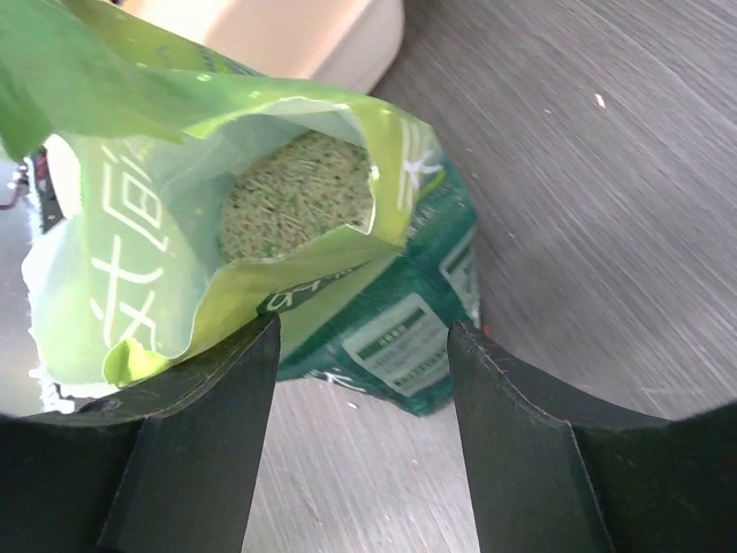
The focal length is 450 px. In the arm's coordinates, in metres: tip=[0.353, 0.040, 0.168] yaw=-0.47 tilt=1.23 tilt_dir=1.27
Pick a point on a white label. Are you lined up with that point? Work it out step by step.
White label: at (400, 346)
Where the gripper would land, going straight down: (473, 375)
Offset right in the picture ≈ -0.016 m
Offset up in the picture ≈ 0.007 m
Picture right, in the arm's axes = (cos(yaw), sin(yaw)) = (cos(-0.47), sin(-0.47)) = (0.892, -0.453)
Picture up, in the arm's axes = (-sin(yaw), cos(yaw)) = (0.453, 0.892)
Move = offset right * picture right + offset up * picture up = -0.016 * (0.892, -0.453) + 0.007 * (0.453, 0.892) = (-0.011, 0.013) m
New position = tip + move = (0.353, 0.040) + (-0.011, 0.013) = (0.342, 0.053) m
Distance to move = sqrt((-0.011)^2 + 0.013^2) = 0.017 m
Lined up (within 0.02 m)? 0.017 < 0.02, so yes
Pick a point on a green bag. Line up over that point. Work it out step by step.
Green bag: at (157, 114)
Where the gripper would land, going straight down: (473, 375)
Offset right in the picture ≈ -0.033 m
Offset up in the picture ≈ 0.053 m
Picture right, in the arm's axes = (cos(yaw), sin(yaw)) = (cos(-0.47), sin(-0.47)) = (0.892, -0.453)
Picture up, in the arm's axes = (-sin(yaw), cos(yaw)) = (0.453, 0.892)
Move = offset right * picture right + offset up * picture up = -0.033 * (0.892, -0.453) + 0.053 * (0.453, 0.892) = (-0.005, 0.062) m
New position = tip + move = (0.353, 0.040) + (-0.005, 0.062) = (0.348, 0.102) m
Distance to move = sqrt((-0.005)^2 + 0.062^2) = 0.062 m
Already lined up (within 0.02 m)? 0.062 >= 0.02, so no
